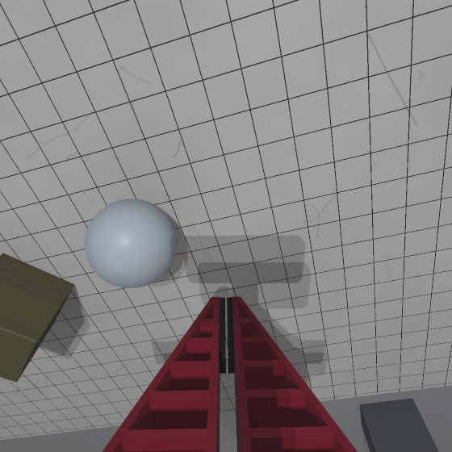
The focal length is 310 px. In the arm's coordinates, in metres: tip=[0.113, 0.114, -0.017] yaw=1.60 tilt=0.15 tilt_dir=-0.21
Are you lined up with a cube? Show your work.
Cube: pixel (26, 311)
Spot straight below the gripper: (227, 249)
Error right in the image ≈ -0.108 m
Error up in the image ≈ -0.019 m
Image right, in the arm's axes = (cos(yaw), sin(yaw)) = (cos(1.60), sin(1.60)) = (-0.029, 1.000)
Image up, in the arm's axes = (-sin(yaw), cos(yaw)) = (-1.000, -0.029)
Move = error right * image right + error up * image up = -0.108 * (-0.029, 1.000) + (-0.019) * (-1.000, -0.029) = (0.022, -0.107) m
Goal = tip + move = (0.113, 0.114) + (0.022, -0.107) = (0.135, 0.007) m
Length of the move = sqrt(0.022^2 + (-0.107)^2) = 0.109 m
Lined up (within 0.02 m)? 0.109 >= 0.02, so no
